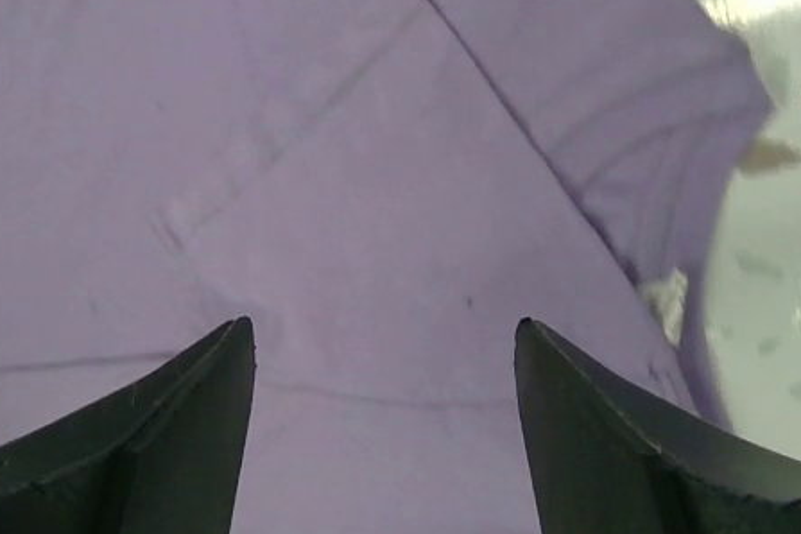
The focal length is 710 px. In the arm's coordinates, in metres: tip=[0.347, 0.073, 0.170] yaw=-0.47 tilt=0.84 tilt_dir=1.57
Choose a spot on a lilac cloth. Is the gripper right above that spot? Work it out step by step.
Lilac cloth: at (377, 81)
Spot straight below the gripper: (555, 242)
Offset right in the picture ≈ -0.079 m
Offset up in the picture ≈ 0.067 m
Picture right, in the arm's axes = (cos(yaw), sin(yaw)) = (cos(-0.47), sin(-0.47)) = (0.892, -0.453)
Picture up, in the arm's axes = (-sin(yaw), cos(yaw)) = (0.453, 0.892)
Move = offset right × picture right + offset up × picture up = -0.079 × (0.892, -0.453) + 0.067 × (0.453, 0.892) = (-0.040, 0.096) m
Target = tip + move = (0.347, 0.073) + (-0.040, 0.096) = (0.307, 0.169) m
Length of the move = √((-0.040)² + 0.096²) = 0.104 m
Lined up (within 0.02 m)? 0.104 ≥ 0.02, so no
